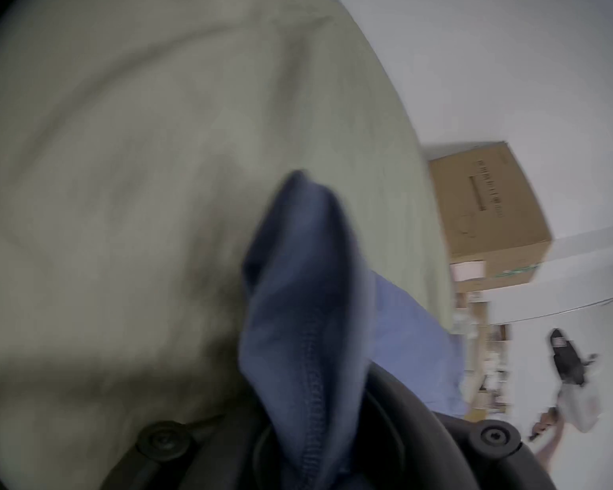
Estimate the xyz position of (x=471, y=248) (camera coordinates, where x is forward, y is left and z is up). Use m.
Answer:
(0.733, -0.648, -0.008)

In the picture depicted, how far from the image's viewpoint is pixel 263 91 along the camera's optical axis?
6.55 inches

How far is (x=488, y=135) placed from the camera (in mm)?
808

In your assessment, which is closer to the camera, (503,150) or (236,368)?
(236,368)

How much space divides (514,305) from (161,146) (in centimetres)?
334.0

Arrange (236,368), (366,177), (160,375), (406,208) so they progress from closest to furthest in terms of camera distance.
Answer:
1. (160,375)
2. (236,368)
3. (366,177)
4. (406,208)

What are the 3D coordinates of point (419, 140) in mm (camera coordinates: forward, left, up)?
(979, -566, 546)

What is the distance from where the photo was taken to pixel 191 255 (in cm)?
10.0

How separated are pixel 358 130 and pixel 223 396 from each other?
36.5cm

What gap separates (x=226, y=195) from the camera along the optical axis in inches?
4.83

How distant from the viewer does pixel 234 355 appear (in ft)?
0.336

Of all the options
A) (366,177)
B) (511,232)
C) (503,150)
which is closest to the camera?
(366,177)

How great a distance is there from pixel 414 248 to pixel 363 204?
0.215 meters

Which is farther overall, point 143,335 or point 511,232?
point 511,232

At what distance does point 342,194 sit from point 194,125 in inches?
6.19

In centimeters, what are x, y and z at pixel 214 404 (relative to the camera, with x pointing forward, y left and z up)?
(8.3, 4.5, -7.4)

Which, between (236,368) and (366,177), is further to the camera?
(366,177)

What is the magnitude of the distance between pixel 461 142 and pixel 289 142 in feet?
3.888

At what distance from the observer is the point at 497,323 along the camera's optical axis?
2.054 metres

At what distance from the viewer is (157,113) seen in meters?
0.094

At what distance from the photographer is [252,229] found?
0.132 m

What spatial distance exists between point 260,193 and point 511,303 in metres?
3.265

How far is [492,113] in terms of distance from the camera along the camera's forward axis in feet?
2.292
